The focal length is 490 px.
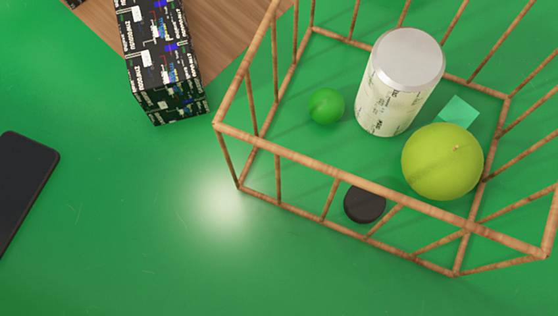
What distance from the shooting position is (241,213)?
1.695 ft

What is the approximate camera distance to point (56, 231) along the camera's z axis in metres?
0.513

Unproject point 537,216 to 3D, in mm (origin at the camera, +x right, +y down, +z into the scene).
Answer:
(270, 62, 512)

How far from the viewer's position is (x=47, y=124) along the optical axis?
0.550 m

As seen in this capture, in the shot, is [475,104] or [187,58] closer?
[187,58]

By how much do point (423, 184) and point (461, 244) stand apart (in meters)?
0.082

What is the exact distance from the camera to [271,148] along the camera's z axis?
34.2cm

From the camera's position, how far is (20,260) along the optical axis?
0.504m

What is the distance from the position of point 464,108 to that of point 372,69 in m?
0.138

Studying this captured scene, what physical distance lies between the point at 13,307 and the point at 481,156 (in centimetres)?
48.4

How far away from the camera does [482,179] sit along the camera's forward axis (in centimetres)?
51.8

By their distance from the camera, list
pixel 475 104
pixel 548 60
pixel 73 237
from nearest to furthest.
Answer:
1. pixel 548 60
2. pixel 73 237
3. pixel 475 104

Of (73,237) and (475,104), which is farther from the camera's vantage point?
(475,104)

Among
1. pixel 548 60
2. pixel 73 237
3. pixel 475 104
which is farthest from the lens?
pixel 475 104

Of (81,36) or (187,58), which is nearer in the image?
(187,58)

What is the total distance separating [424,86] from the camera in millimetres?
427

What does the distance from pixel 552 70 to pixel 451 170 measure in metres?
0.217

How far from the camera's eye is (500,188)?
522 mm

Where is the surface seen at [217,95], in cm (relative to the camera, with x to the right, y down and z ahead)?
(-7.0, -7.1, 55.8)

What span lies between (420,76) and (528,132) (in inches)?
7.63

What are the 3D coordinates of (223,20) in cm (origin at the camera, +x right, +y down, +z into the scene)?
(-6.7, -16.5, 58.7)

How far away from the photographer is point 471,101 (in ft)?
1.813

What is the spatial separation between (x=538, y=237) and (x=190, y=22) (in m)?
0.453
